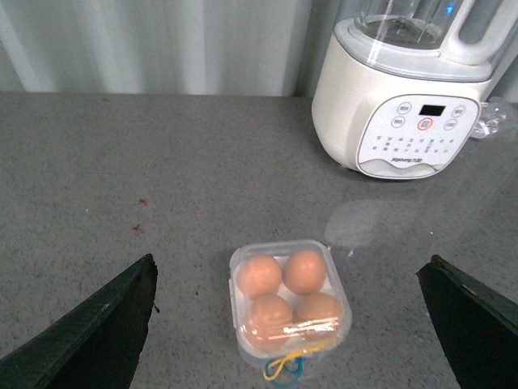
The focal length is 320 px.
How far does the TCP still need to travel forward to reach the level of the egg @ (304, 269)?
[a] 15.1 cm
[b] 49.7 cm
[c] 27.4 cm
a
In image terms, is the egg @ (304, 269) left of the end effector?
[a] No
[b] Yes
a
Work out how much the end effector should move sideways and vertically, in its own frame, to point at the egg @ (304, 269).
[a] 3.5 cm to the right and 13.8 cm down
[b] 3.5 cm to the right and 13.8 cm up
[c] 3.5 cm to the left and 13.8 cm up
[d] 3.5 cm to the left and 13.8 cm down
a
